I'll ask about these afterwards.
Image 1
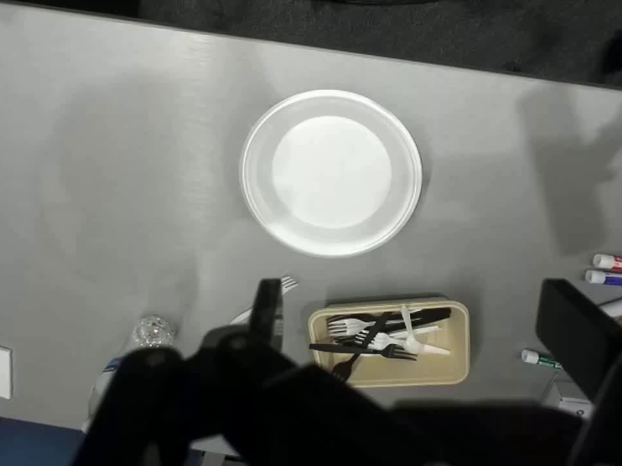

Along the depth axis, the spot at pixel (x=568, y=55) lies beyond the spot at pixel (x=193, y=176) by 643 mm.
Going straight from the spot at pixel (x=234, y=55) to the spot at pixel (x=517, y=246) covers 439 mm.
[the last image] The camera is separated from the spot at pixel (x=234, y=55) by 554 mm.
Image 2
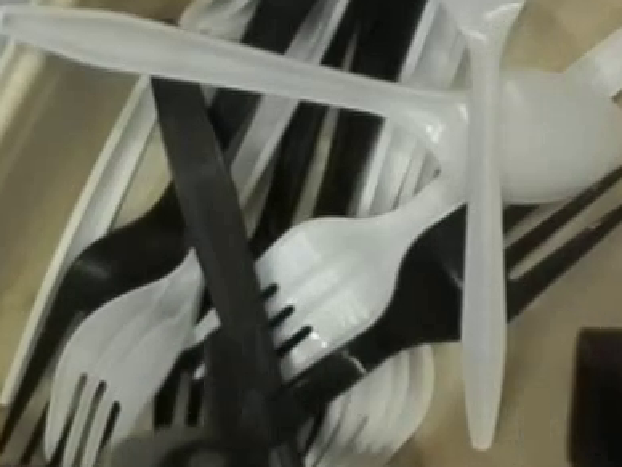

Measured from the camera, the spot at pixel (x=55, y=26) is 203 mm away.
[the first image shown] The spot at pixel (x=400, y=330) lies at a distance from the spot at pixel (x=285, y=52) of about 416 mm.
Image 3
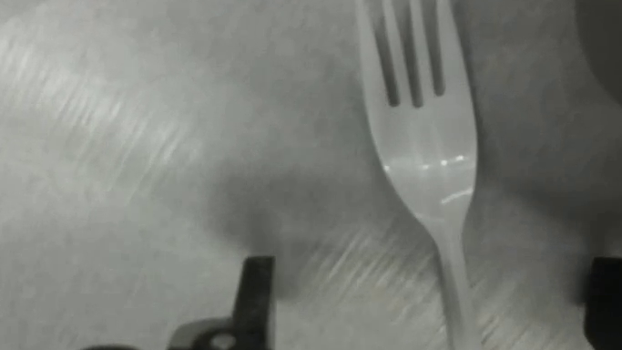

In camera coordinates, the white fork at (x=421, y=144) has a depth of 156 mm.
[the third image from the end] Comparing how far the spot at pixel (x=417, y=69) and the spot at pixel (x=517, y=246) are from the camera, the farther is the spot at pixel (x=517, y=246).
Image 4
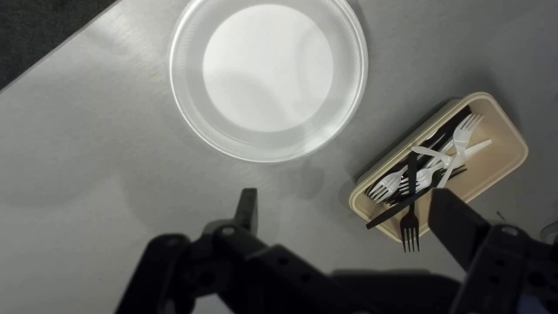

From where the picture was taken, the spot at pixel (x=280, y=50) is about 368 mm away.
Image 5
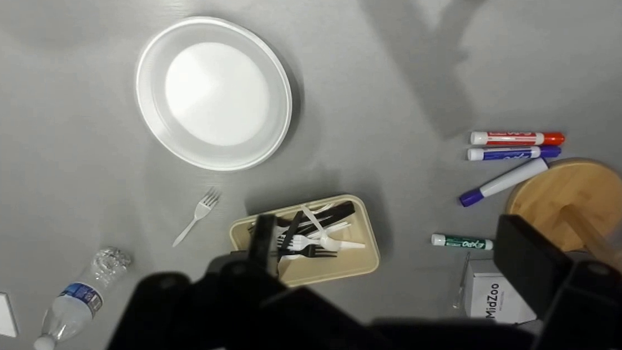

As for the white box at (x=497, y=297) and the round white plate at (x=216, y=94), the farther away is the white box.
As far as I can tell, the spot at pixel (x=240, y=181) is 653 mm from the camera.
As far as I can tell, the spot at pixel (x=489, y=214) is 653 mm from the camera.
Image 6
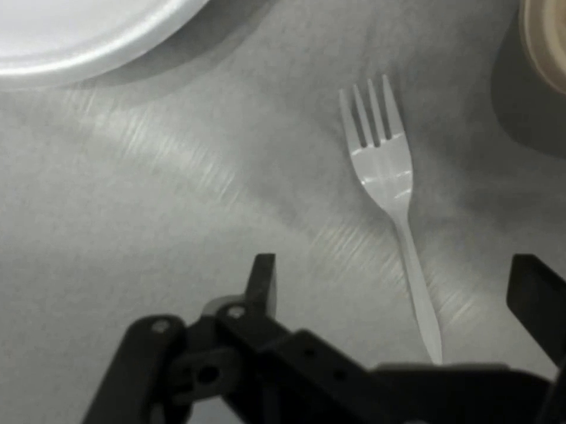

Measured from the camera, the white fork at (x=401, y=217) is 185 mm away.
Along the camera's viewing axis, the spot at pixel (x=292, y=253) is 196 mm out.
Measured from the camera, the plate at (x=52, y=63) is 151 mm away.
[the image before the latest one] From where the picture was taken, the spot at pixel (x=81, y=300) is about 641 mm away.
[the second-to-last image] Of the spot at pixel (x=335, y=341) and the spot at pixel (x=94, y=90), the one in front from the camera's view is the spot at pixel (x=335, y=341).
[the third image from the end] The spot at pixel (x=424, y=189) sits 457 mm from the camera.
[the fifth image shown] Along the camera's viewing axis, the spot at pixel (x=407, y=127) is 593 mm out.
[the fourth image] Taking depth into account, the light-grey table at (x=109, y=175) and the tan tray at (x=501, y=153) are 540 mm apart.
